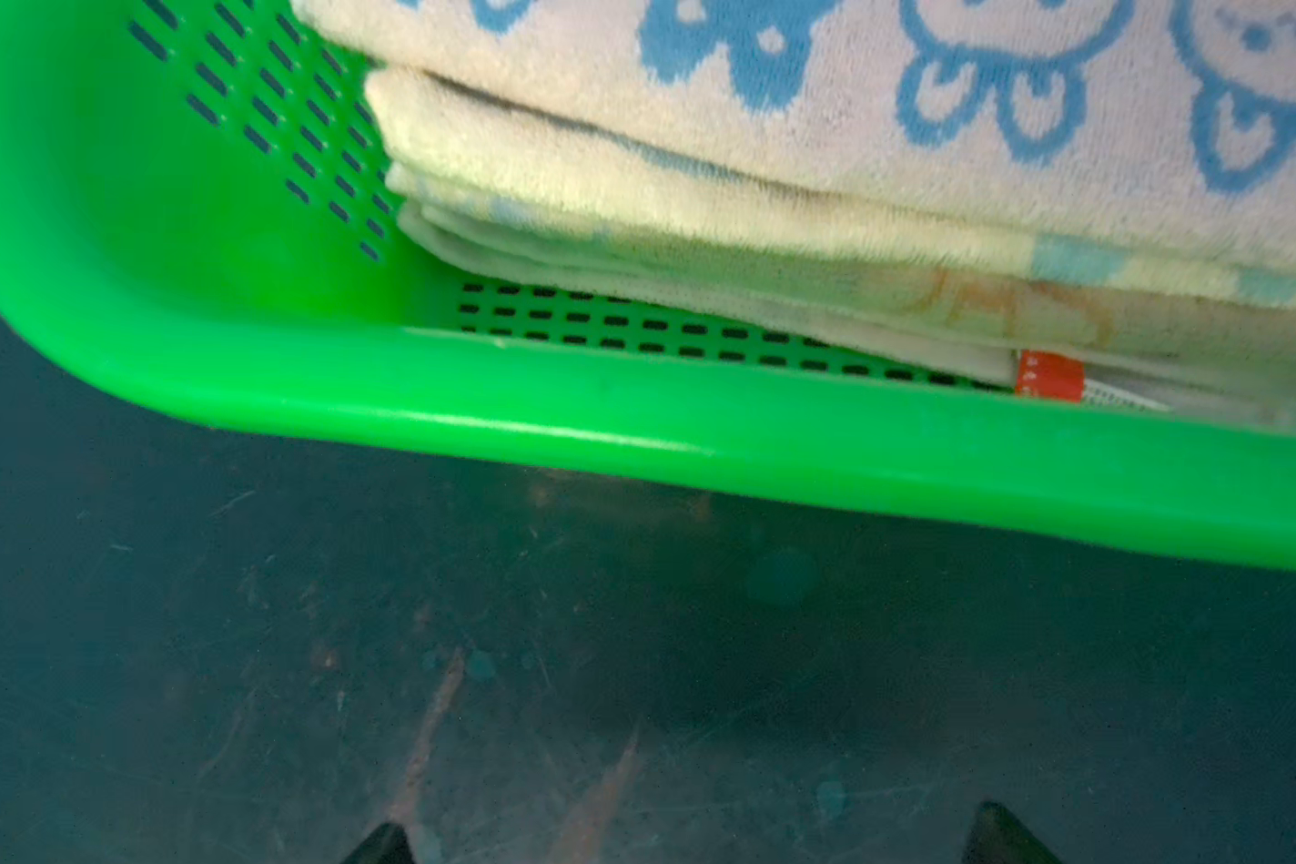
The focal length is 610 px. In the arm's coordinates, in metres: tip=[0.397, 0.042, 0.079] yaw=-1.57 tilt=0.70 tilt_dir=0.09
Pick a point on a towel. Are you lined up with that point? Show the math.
Towel: at (1291, 138)
Going straight down, the gripper lands at: (673, 776)
Gap right in the picture ≈ 0.131 m
Gap up in the picture ≈ 0.124 m
Picture right, in the arm's axes = (cos(yaw), sin(yaw)) = (cos(-1.57), sin(-1.57)) = (0.001, -1.000)
Picture up, in the arm's axes = (-sin(yaw), cos(yaw)) = (1.000, 0.001)
Move = gap right × picture right + gap up × picture up = 0.131 × (0.001, -1.000) + 0.124 × (1.000, 0.001) = (0.124, -0.131) m
Goal = tip + move = (0.397, 0.042) + (0.124, -0.131) = (0.521, -0.089) m
Length of the move = √(0.124² + (-0.131)²) = 0.180 m
Lined up (within 0.02 m)? 0.180 ≥ 0.02, so no
